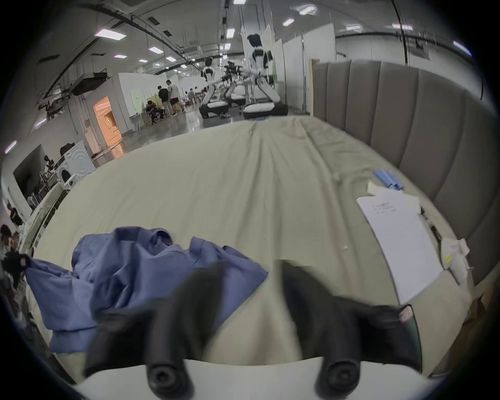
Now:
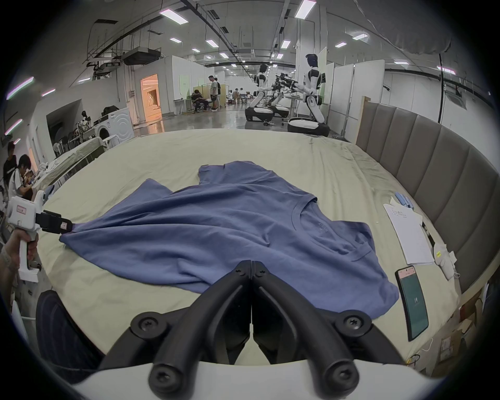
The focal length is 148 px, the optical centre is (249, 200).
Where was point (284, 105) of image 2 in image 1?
[239, 93]
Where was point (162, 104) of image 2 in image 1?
[120, 125]
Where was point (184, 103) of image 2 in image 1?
[141, 117]
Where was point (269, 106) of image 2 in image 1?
[224, 98]
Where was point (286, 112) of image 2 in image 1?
[242, 100]
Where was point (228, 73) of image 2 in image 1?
[181, 75]
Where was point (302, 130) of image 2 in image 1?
[257, 115]
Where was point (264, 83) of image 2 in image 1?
[212, 76]
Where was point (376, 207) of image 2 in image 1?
[344, 211]
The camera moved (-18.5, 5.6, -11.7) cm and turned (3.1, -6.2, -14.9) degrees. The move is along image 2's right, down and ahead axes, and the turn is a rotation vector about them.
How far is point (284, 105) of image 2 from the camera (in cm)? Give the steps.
Match in image 1: (239, 93)
Lens distortion: too large to triangulate
Depth ≈ 438.4 cm
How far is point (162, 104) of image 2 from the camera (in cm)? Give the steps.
Match in image 1: (120, 125)
Lens distortion: too large to triangulate
Depth ≈ 538.7 cm
